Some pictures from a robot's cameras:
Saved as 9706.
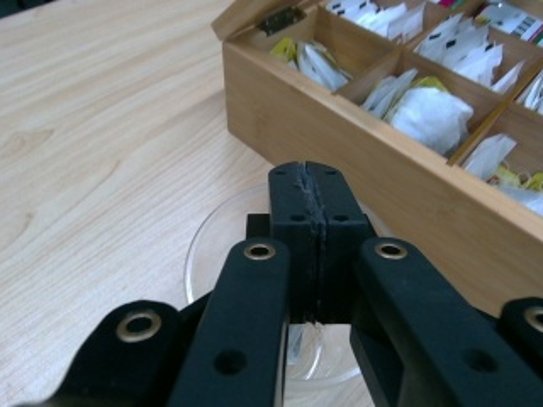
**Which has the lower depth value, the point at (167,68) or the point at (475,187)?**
The point at (475,187)

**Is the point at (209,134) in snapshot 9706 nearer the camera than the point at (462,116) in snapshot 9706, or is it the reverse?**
The point at (462,116) in snapshot 9706

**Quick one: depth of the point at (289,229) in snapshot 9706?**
9 cm

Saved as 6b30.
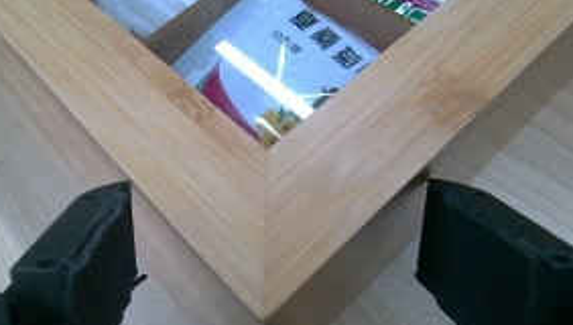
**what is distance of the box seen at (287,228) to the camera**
8 cm

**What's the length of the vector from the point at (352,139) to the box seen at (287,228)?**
2 cm

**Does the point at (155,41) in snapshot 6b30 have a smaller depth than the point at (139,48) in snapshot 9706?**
Yes

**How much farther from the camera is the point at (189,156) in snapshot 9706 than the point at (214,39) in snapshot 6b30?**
14 cm

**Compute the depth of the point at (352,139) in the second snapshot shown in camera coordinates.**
9 cm

